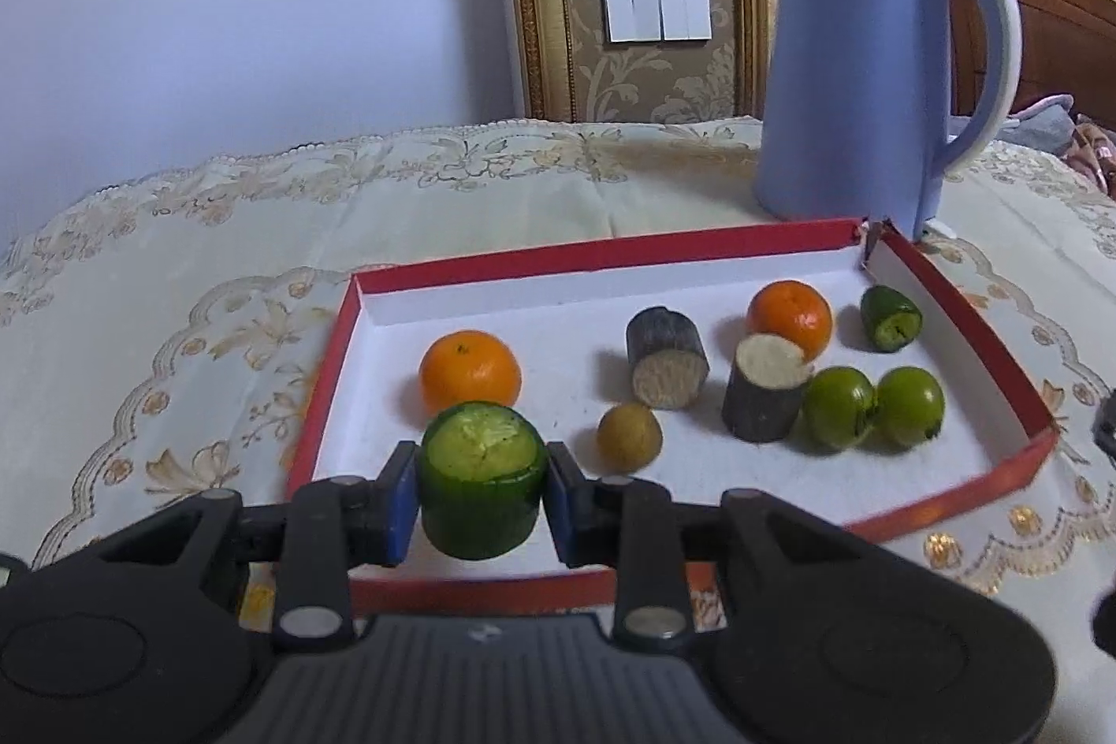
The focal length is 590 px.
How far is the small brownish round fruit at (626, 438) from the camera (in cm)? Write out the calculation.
Physical size: about 2.6 cm
Edges: (596, 446), (661, 430)
Apparent size = sqrt((661 - 596)^2 + (446 - 430)^2) = 67 px
Depth = focal length * physical size / apparent size = 590 * 2.6 / 67 = 22.9 cm
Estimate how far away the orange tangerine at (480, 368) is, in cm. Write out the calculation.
Physical size: about 4.3 cm
Edges: (418, 376), (519, 364)
Apparent size = sqrt((519 - 418)^2 + (376 - 364)^2) = 102 px
Depth = focal length * physical size / apparent size = 590 * 4.3 / 102 = 24.9 cm
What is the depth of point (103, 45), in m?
0.768
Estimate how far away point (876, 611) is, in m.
0.054
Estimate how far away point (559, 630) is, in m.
0.062
